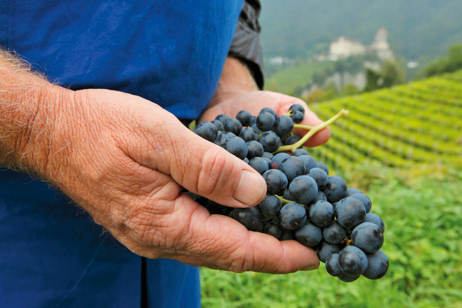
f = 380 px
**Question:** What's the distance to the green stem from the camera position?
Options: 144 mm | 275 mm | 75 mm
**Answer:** 275 mm

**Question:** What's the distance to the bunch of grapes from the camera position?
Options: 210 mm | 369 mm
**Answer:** 210 mm

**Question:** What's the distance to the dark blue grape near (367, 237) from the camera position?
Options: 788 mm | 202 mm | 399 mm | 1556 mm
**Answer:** 202 mm

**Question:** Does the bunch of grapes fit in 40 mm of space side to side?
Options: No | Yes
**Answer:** No

